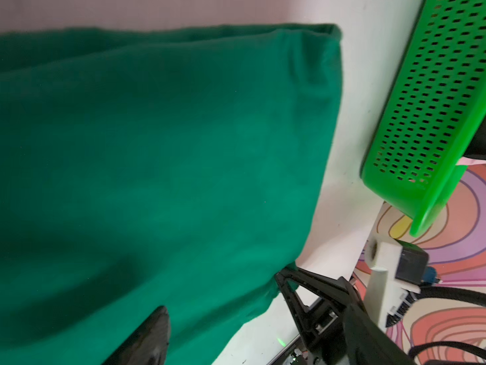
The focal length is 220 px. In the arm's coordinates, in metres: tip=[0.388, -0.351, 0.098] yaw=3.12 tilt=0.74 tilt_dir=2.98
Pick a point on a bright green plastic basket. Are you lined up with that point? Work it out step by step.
Bright green plastic basket: pixel (471, 33)
Going straight down, the gripper lands at: (176, 232)
Gap right in the image: about 0.290 m
Gap up in the image: about 0.102 m
Image right, in the arm's axes = (cos(yaw), sin(yaw)) = (cos(3.12), sin(3.12)) = (-1.000, 0.022)
Image up, in the arm's axes = (-sin(yaw), cos(yaw)) = (-0.022, -1.000)
Move = gap right * image right + gap up * image up = 0.290 * (-1.000, 0.022) + 0.102 * (-0.022, -1.000) = (-0.292, -0.096) m
Goal = tip + move = (0.388, -0.351) + (-0.292, -0.096) = (0.096, -0.447) m
Distance to move = sqrt((-0.292)^2 + (-0.096)^2) = 0.307 m
Lined up (within 0.02 m)? 0.307 >= 0.02, so no
